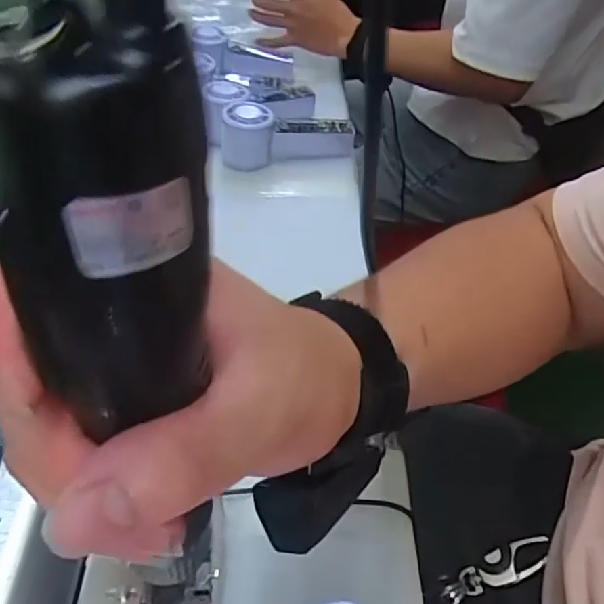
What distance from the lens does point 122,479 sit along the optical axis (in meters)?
0.123

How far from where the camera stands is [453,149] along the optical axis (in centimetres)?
82.4

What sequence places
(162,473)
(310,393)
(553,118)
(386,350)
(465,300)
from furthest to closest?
(553,118), (465,300), (386,350), (310,393), (162,473)

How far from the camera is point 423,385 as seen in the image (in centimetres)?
31.6

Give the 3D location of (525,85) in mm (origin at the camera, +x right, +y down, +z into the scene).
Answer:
(264, -256, 623)

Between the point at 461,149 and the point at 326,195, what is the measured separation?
0.312 metres

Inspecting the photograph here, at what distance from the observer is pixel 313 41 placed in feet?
2.567

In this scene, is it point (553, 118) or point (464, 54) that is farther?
point (553, 118)

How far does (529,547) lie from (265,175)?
17.23 inches

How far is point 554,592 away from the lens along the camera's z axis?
0.334 metres

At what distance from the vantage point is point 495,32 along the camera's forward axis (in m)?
0.564

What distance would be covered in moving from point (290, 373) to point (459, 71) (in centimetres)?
59.8

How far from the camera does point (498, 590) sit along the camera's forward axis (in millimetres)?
375

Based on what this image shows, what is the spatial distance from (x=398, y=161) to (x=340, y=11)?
0.235 metres

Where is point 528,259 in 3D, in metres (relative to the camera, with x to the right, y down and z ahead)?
(0.137, -0.026, 0.321)

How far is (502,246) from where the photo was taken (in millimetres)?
322

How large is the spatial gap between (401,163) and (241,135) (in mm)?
338

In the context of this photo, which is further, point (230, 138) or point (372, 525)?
point (230, 138)

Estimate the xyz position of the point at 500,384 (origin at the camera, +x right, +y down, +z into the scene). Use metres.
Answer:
(0.119, 0.050, 0.324)

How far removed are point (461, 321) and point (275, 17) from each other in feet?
2.107

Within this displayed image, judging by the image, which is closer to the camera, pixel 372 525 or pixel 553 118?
pixel 372 525

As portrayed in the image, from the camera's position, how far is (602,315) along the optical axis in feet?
1.074

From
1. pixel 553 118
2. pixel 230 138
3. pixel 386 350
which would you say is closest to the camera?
pixel 386 350
